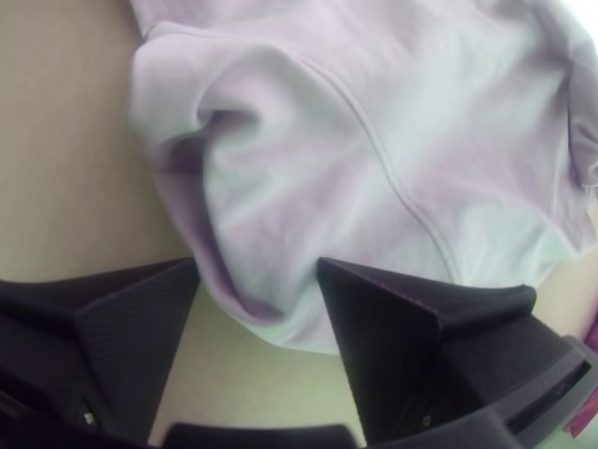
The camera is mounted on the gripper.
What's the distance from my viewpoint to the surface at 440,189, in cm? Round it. 12cm from the camera.
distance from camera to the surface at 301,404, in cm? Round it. Its depth is about 14cm.
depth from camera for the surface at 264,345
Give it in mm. About 134mm.
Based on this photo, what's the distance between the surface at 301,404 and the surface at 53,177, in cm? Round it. ~19cm
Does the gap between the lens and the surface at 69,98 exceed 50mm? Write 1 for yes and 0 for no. 1
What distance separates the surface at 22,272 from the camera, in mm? Estimated at 120mm.
